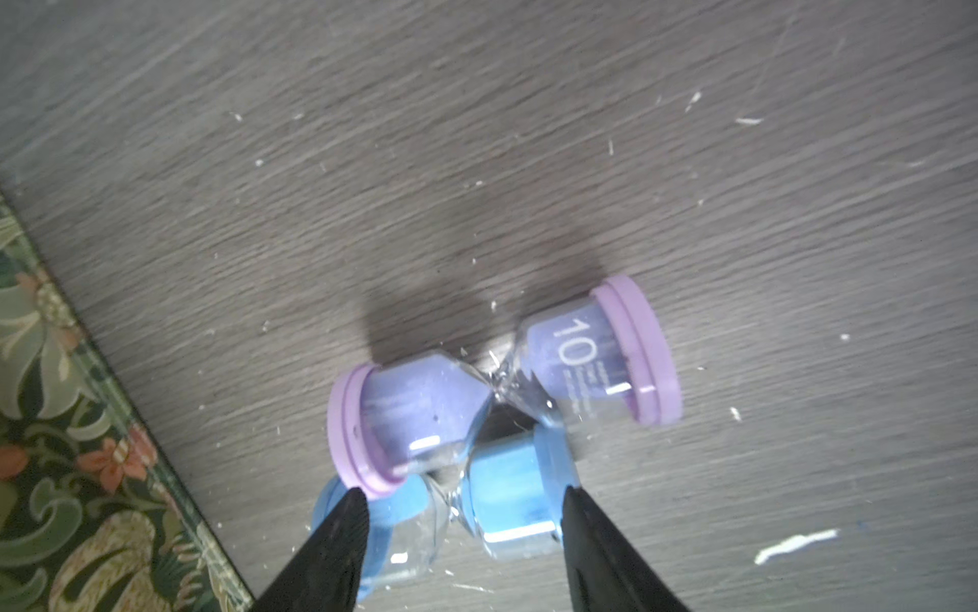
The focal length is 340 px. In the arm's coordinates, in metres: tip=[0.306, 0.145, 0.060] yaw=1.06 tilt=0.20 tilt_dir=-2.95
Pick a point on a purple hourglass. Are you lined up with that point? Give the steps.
Purple hourglass: pixel (418, 409)
Where the gripper would land: (496, 399)
Error right in the picture: about -0.024 m
Error up in the picture: about 0.012 m (measured parallel to the ground, though from here the point appears below the landing spot)
Picture right, in the arm's axes = (cos(yaw), sin(yaw)) = (cos(1.06), sin(1.06)) = (0.489, 0.872)
Picture up, in the arm's axes = (-sin(yaw), cos(yaw)) = (-0.872, 0.489)
Move = error right * picture right + error up * picture up = -0.024 * (0.489, 0.872) + 0.012 * (-0.872, 0.489) = (-0.022, -0.015) m
Goal = tip + move = (0.306, 0.145) + (-0.022, -0.015) = (0.284, 0.130) m
Distance to move = sqrt((-0.022)^2 + (-0.015)^2) = 0.027 m
Lined up (within 0.02 m)? 0.027 >= 0.02, so no
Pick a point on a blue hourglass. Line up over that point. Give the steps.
Blue hourglass: pixel (508, 503)
Where the gripper would land: (496, 399)
Error right in the picture: about 0.007 m
Error up in the picture: about -0.020 m
Picture right, in the arm's axes = (cos(yaw), sin(yaw)) = (cos(1.06), sin(1.06)) = (0.489, 0.872)
Picture up, in the arm's axes = (-sin(yaw), cos(yaw)) = (-0.872, 0.489)
Move = error right * picture right + error up * picture up = 0.007 * (0.489, 0.872) + (-0.020) * (-0.872, 0.489) = (0.021, -0.004) m
Goal = tip + move = (0.306, 0.145) + (0.021, -0.004) = (0.327, 0.141) m
Distance to move = sqrt(0.021^2 + (-0.004)^2) = 0.021 m
Lined up already (within 0.02 m)? 0.021 >= 0.02, so no
